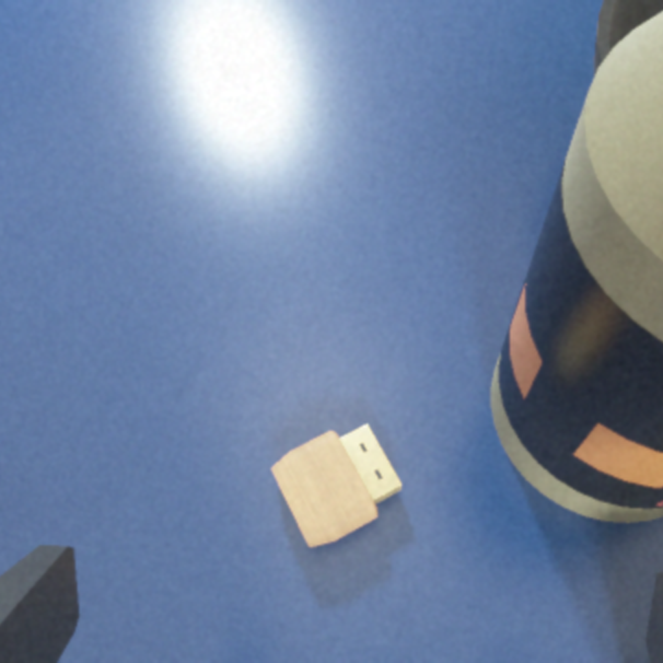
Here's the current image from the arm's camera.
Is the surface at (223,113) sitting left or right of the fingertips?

With the gripper as reference, the surface at (223,113) sits to the left.

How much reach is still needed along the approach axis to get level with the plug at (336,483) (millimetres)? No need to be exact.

Counting only the direction the gripper points, the plug at (336,483) is ahead of the jaw tips by 66 millimeters.

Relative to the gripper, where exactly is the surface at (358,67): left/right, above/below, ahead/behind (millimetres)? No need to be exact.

Using the gripper's own axes, the move from the fingertips to the surface at (358,67) is 6 millimeters to the left, 90 millimeters up and 179 millimeters forward.

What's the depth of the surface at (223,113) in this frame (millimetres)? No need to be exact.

From where the picture was taken, the surface at (223,113) is about 242 millimeters away.

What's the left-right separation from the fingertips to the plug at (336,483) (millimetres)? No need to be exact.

Lining my fingers up with the plug at (336,483) takes a sideways move of 9 millimeters to the left.

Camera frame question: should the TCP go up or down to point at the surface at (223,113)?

In this camera frame, the fingers aim at the surface at (223,113) once they move up.

